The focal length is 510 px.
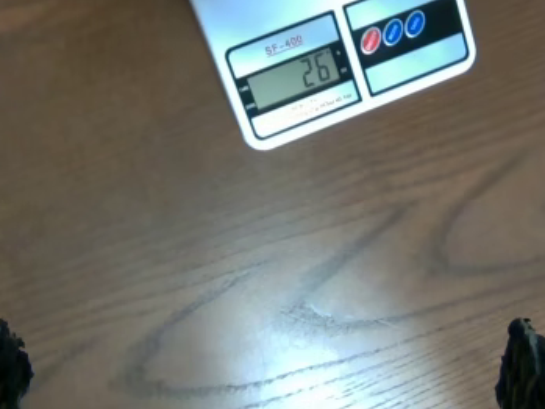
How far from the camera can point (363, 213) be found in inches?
12.68

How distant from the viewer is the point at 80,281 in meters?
0.306

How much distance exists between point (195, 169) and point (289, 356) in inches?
5.24

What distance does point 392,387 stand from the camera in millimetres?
340

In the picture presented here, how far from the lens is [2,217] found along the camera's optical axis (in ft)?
0.970

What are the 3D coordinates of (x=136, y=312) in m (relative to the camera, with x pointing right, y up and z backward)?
(-0.083, -0.066, -0.313)

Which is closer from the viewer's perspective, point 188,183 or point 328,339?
point 188,183

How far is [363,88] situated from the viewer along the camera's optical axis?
0.973 feet

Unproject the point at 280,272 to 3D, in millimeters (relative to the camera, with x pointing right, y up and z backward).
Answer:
(5, -42, -320)

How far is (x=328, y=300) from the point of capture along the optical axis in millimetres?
327

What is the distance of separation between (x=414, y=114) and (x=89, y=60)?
0.655ft

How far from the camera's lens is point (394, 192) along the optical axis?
0.323m

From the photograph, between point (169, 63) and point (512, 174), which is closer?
point (169, 63)

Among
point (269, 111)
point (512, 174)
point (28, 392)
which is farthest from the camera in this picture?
point (512, 174)

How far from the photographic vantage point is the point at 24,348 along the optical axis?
0.308 m

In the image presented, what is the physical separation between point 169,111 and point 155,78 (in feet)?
0.068

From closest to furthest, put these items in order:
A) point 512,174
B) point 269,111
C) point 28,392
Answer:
point 269,111, point 28,392, point 512,174

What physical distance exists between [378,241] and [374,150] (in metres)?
0.058

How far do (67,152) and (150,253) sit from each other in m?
0.077

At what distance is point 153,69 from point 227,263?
0.409 feet

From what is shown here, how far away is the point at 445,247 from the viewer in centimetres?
33.2

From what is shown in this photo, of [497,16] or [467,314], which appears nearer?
[497,16]

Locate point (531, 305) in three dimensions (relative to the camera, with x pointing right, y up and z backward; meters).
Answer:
(0.175, -0.068, -0.345)
